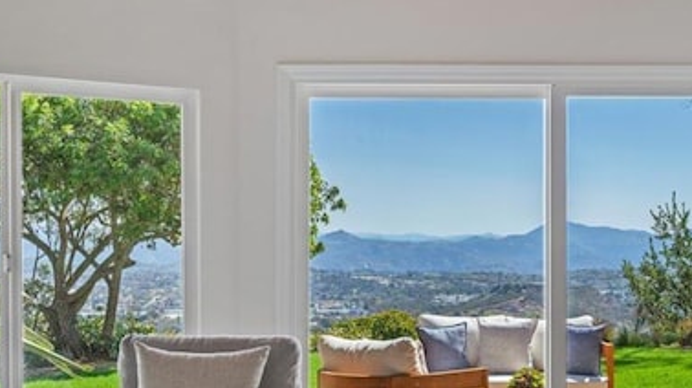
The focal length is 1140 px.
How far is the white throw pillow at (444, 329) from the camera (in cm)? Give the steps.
Endpoints: (419, 337), (480, 337)
Physical size ≈ 26.4 cm
Size in pixels = 480 - 419 = 61 px
Depth = focal length · physical size / size in pixels = 1140 · 26.4 / 61 = 493.4 cm
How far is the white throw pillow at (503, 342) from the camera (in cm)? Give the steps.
Endpoints: (478, 327), (535, 327)
Physical size ≈ 24.8 cm
Size in pixels = 535 - 478 = 57 px
Depth = focal length · physical size / size in pixels = 1140 · 24.8 / 57 = 496.0 cm
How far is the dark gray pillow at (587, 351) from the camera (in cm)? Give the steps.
Endpoints: (585, 325), (585, 377)
Physical size ≈ 22.3 cm
Size in pixels = 377 - 325 = 52 px
Depth = focal length · physical size / size in pixels = 1140 · 22.3 / 52 = 488.9 cm
